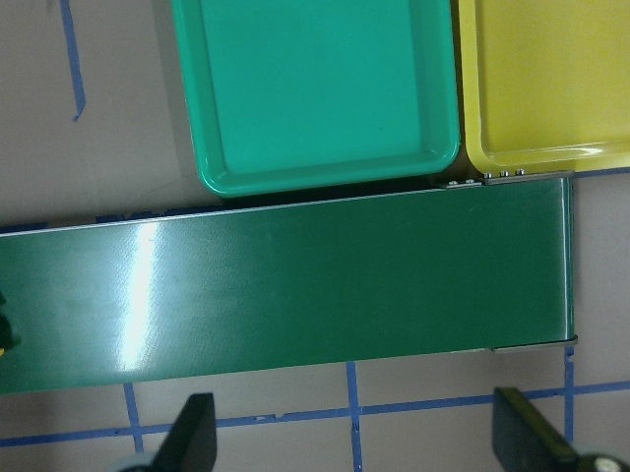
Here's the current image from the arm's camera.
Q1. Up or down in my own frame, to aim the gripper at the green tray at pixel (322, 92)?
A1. up

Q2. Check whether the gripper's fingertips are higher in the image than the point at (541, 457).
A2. yes

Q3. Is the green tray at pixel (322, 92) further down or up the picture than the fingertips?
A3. up

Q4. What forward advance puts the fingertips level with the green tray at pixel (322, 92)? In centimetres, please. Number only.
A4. 31.1

